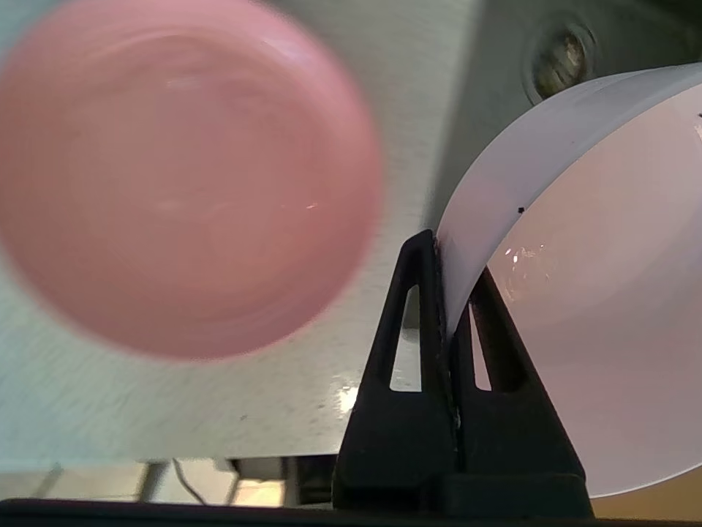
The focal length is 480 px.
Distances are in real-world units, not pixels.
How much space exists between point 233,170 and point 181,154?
2.9cm

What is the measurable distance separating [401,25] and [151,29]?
14.3 cm

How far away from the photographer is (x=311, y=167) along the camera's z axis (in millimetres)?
296

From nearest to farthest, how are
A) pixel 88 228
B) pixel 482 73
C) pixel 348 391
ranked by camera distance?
pixel 88 228 < pixel 348 391 < pixel 482 73

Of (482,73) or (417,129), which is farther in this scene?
(482,73)

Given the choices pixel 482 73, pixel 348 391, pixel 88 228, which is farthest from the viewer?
pixel 482 73

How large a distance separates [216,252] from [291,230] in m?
0.05

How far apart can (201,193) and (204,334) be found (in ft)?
0.28

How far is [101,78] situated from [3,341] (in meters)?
0.16

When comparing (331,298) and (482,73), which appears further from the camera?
(482,73)

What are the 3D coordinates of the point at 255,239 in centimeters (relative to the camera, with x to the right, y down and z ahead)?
(-5.9, -1.5, 30.4)

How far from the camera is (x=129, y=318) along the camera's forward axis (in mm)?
272

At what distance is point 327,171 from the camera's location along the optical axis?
11.76 inches

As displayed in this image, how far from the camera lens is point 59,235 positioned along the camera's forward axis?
10.07 inches

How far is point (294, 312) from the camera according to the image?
304 millimetres

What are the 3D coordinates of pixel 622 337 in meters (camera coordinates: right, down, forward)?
(0.111, 0.030, 0.185)

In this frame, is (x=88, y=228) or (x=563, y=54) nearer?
(x=88, y=228)

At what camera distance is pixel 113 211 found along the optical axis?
26.9 cm

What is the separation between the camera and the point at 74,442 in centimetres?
31.5

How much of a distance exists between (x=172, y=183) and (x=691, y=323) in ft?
0.88

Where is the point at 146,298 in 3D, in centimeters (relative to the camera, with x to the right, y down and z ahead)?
(-11.4, 2.0, 27.6)

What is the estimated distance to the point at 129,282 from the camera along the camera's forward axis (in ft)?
0.89

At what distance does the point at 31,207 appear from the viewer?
0.25 m
